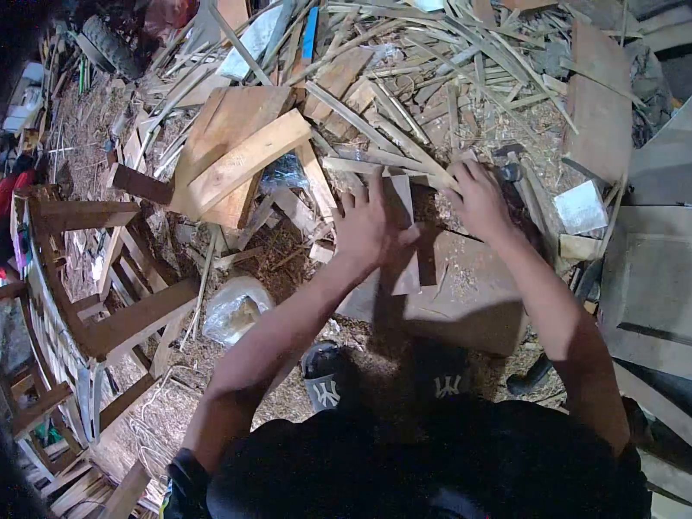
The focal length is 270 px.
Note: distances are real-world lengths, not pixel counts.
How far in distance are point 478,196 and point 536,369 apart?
424 mm

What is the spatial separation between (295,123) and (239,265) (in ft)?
0.949

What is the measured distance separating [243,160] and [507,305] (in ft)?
1.736

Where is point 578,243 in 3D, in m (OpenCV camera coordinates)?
(0.491, -0.040, 0.405)

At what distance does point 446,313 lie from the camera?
1.490 feet

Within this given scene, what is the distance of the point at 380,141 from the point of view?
440mm

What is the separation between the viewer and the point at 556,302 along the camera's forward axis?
252 millimetres

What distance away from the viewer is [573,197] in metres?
0.369

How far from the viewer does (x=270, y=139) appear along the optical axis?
38.0 centimetres

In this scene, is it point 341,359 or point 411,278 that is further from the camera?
point 341,359

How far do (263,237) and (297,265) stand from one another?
0.283 ft

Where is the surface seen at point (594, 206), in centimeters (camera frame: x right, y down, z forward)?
(44.4, -10.4, 31.5)

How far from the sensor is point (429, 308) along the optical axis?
45.6 centimetres

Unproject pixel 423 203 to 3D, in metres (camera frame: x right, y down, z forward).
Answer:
(0.134, -0.098, 0.442)

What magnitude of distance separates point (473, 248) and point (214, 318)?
0.489 metres

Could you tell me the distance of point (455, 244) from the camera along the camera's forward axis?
16.76 inches

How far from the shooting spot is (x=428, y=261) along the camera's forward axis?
1.440 feet

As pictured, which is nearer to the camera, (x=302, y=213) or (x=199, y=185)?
(x=199, y=185)

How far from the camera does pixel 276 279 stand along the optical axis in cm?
50.5

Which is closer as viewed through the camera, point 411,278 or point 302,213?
point 411,278

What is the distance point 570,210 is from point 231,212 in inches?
25.30
